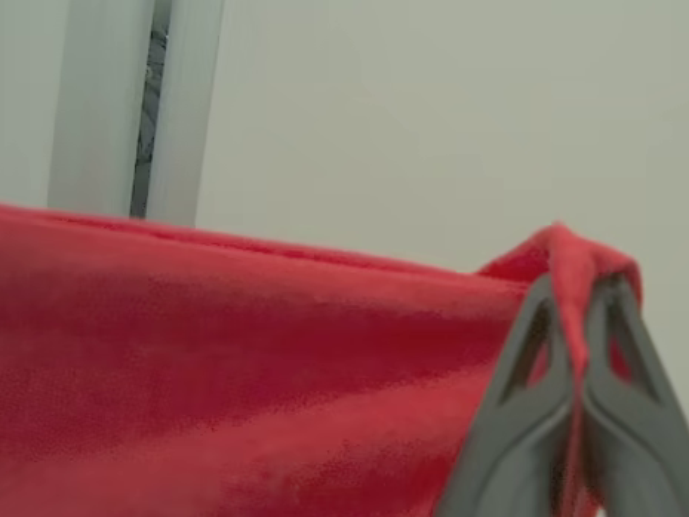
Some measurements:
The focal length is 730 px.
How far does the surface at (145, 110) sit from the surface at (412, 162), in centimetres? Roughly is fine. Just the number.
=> 16
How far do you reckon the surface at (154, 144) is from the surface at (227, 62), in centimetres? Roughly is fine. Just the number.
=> 6
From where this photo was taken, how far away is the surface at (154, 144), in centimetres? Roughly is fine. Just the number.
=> 46
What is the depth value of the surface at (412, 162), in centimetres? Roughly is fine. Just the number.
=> 43
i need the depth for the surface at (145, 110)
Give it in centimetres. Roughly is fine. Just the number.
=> 46
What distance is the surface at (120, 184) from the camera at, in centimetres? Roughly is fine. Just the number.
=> 47
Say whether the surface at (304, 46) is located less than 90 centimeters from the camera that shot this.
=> Yes
